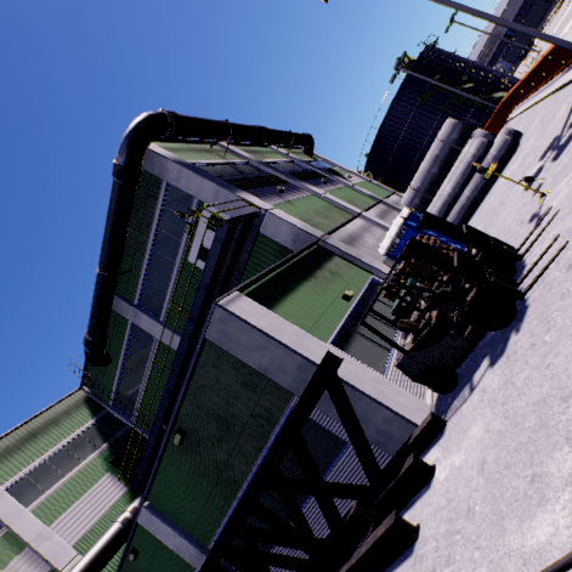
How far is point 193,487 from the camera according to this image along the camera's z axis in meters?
10.9

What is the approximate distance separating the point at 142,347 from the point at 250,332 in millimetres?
15242

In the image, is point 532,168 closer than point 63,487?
Yes

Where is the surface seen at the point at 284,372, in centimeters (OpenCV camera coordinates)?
(-6, 188, 832)

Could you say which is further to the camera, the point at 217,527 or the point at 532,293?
the point at 217,527

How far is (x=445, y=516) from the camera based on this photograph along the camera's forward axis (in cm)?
515

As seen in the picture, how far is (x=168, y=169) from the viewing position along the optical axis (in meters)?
17.2

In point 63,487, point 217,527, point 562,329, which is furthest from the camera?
point 63,487

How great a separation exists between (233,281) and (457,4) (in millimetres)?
13298

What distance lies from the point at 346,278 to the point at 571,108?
27.5 ft

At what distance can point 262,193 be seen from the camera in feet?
62.3

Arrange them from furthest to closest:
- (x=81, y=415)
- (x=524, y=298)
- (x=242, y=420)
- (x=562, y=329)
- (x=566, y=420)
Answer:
(x=81, y=415)
(x=242, y=420)
(x=524, y=298)
(x=562, y=329)
(x=566, y=420)

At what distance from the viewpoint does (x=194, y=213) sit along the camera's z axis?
48.9 feet

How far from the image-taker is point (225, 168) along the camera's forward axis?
21.0m

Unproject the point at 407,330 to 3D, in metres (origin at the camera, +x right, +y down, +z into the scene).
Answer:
(2.46, 0.94, 8.10)

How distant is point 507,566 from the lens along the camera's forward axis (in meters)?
3.58

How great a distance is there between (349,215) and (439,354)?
1540 cm

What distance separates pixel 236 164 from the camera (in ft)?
74.4

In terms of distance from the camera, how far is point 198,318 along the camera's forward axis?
1518 cm

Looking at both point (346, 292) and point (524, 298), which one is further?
point (346, 292)

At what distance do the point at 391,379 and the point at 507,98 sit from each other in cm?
2875

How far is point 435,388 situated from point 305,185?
17.8 m

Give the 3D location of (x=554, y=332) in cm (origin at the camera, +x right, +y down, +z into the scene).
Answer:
(357, 64, 542)
